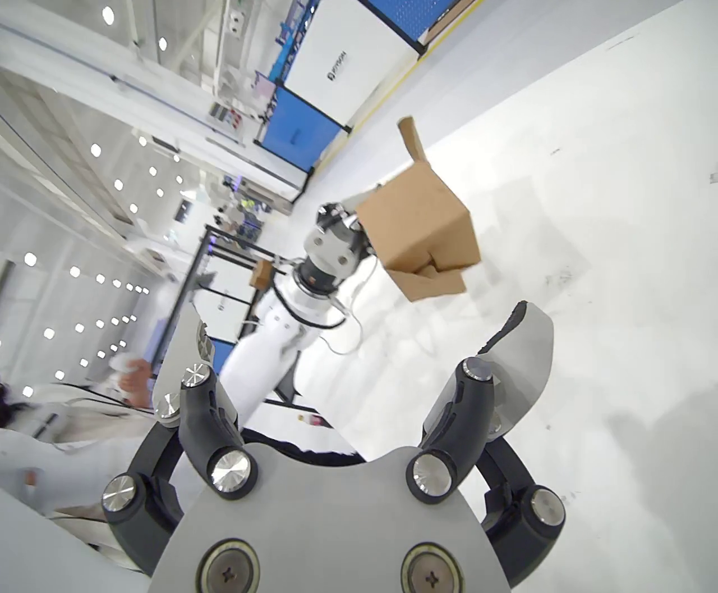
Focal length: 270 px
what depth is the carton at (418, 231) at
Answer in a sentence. From the look of it, the carton at (418, 231) is 0.23 m from the camera.
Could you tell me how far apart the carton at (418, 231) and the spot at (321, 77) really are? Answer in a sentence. Measured point to point, the carton at (418, 231) and the spot at (321, 77) are 3.38 m apart.
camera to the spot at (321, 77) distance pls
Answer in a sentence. The spot at (321, 77) lies at roughly 2.78 m from the camera.
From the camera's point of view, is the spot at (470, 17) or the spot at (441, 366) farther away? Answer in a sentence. For the spot at (441, 366) versus the spot at (470, 17), the deeper object is the spot at (470, 17).
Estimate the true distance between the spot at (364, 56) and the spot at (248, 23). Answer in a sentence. The distance of the spot at (364, 56) from the spot at (248, 23) is about 1.87 m.
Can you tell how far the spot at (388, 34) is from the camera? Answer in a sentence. The distance between the camera and the spot at (388, 34) comes out to 2.32 m.
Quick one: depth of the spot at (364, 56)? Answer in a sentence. In this image, the depth of the spot at (364, 56) is roughly 2.53 m.
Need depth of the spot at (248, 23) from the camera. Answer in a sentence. The estimated depth of the spot at (248, 23) from the camera is 3.19 m.
